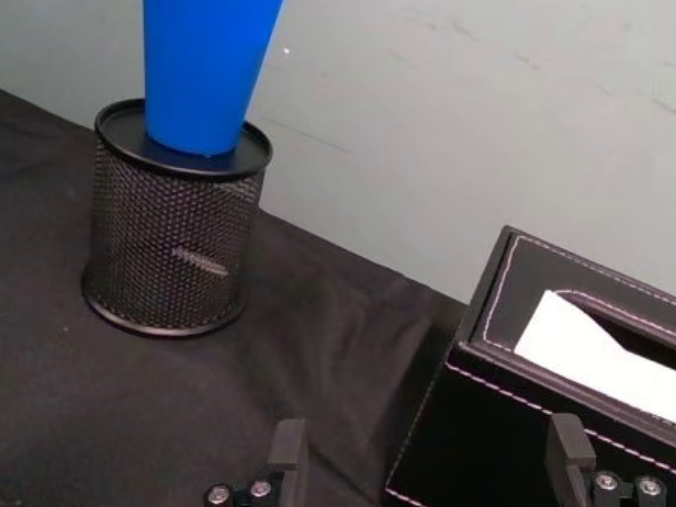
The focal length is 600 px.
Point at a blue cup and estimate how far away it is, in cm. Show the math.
Position in the image: (210, 9)
Edges: (144, 36), (257, 73)
Size in the image = √((257 − 144)² + (73 − 36)²) = 119 px
Physical size ≈ 5.1 cm
Distance = focal length × physical size / size in the image = 600 × 5.1 / 119 = 25.7 cm
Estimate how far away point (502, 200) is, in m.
0.708
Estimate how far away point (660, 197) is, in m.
0.653
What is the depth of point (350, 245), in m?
0.799
